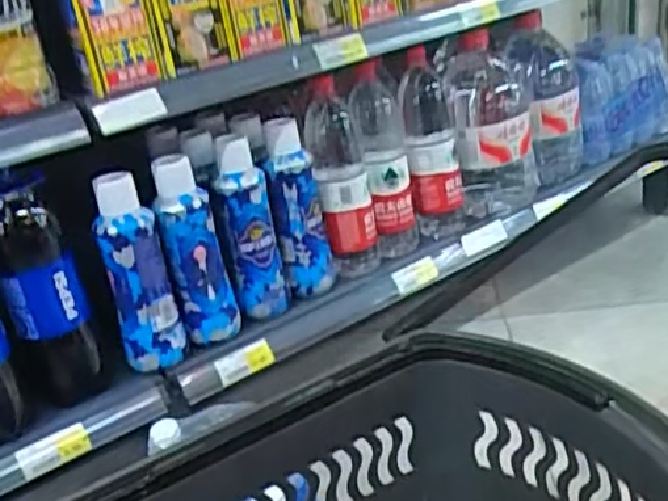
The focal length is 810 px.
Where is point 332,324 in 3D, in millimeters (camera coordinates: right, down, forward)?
(-1, 121, 1324)

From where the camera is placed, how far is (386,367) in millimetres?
733

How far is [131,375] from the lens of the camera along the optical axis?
3.810 feet

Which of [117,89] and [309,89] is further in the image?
[309,89]

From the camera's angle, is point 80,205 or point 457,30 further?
point 457,30

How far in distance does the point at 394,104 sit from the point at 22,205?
69.2 cm

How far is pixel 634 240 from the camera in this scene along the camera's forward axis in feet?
5.64

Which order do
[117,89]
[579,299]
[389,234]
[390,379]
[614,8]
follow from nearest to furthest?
[390,379]
[117,89]
[389,234]
[579,299]
[614,8]

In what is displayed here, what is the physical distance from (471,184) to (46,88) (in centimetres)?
78.4

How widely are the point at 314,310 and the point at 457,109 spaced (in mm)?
576

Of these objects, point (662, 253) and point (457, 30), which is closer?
point (457, 30)

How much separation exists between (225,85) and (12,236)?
0.34 m

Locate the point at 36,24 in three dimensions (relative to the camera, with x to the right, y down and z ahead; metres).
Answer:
(-0.357, -0.272, 1.005)

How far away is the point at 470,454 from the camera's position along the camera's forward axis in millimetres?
760

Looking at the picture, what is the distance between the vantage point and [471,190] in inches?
60.03

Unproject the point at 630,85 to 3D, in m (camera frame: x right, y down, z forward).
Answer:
(0.626, -0.348, 1.678)

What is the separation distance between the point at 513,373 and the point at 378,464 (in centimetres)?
15.4

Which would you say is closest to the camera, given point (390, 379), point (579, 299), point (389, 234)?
point (390, 379)

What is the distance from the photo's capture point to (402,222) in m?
1.41

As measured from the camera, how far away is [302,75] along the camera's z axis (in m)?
1.21

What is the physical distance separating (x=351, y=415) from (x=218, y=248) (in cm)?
53.4

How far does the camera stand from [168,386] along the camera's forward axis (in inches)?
45.46

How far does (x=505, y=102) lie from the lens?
1612 mm
